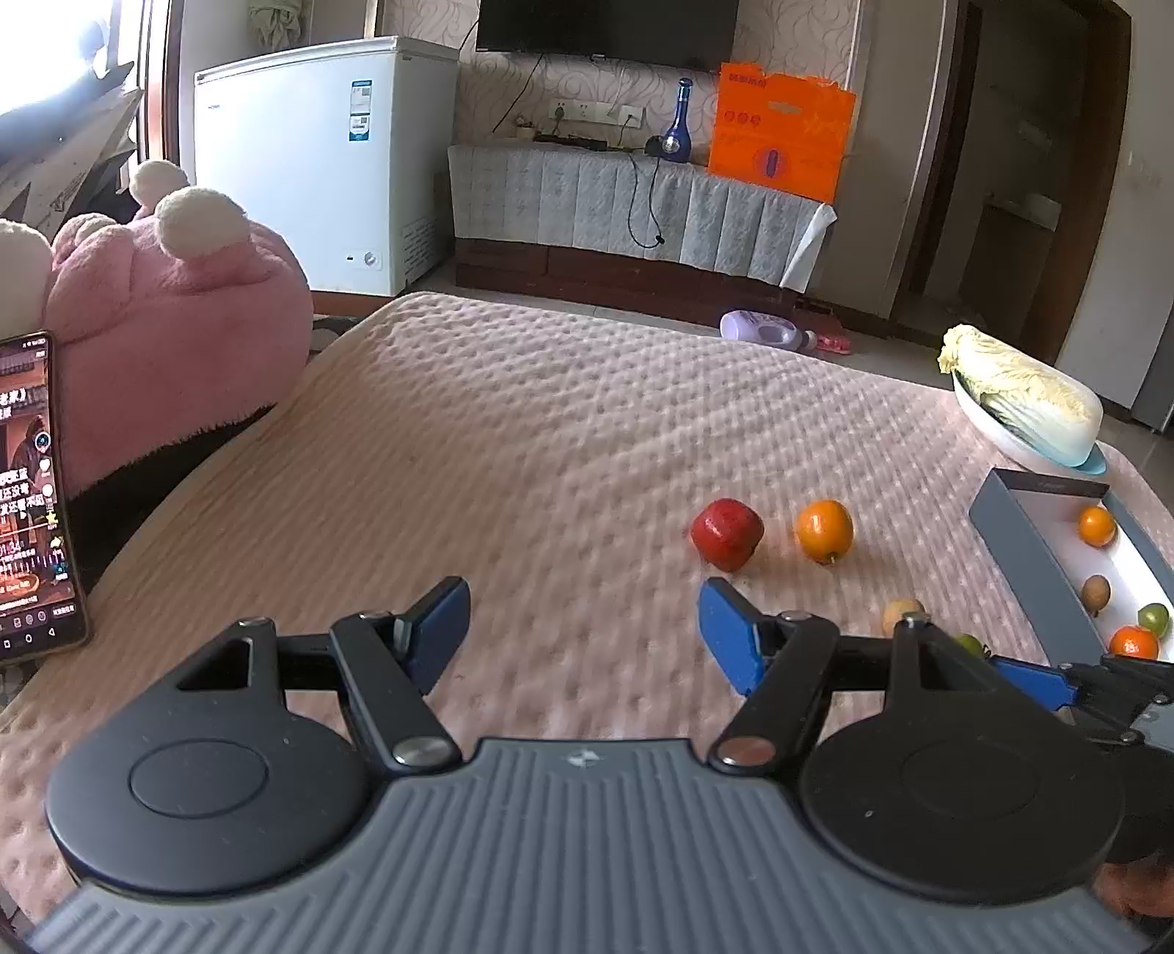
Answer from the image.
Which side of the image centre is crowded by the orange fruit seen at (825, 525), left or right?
Right
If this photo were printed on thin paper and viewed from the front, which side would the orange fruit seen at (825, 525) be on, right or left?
Right
